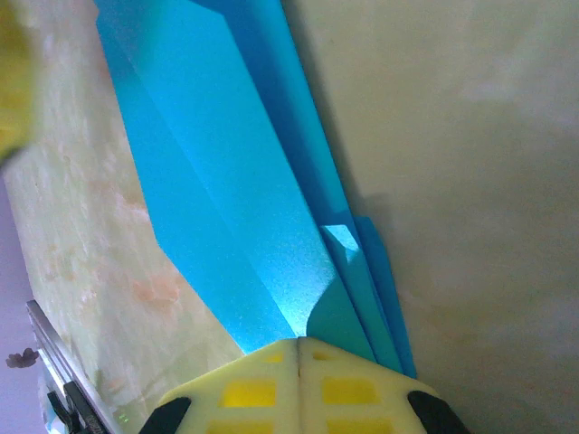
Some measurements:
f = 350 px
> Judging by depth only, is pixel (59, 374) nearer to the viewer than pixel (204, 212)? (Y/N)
N.
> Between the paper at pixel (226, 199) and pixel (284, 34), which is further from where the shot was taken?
The paper at pixel (226, 199).
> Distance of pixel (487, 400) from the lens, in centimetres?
6.3cm.
